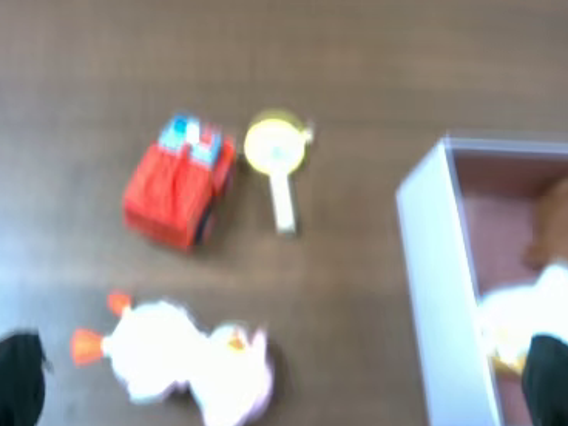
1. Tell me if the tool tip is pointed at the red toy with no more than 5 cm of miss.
No
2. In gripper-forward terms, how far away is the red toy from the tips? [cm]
23.1 cm
